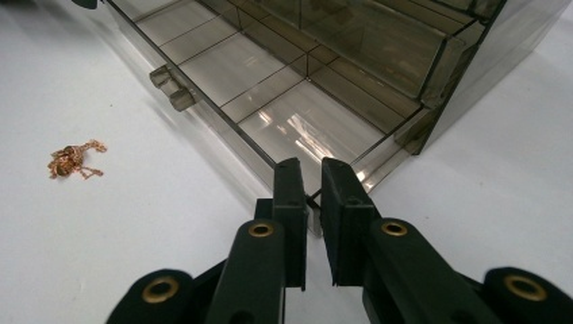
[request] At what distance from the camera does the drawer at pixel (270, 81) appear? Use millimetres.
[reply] 188 millimetres
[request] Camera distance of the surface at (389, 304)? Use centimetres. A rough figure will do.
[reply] 6 centimetres
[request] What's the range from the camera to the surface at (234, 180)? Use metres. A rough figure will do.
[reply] 0.15 metres
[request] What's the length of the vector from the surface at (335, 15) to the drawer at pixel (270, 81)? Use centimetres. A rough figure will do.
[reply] 6 centimetres
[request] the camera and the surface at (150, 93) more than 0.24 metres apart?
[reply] no
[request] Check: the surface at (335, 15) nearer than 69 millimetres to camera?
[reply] no
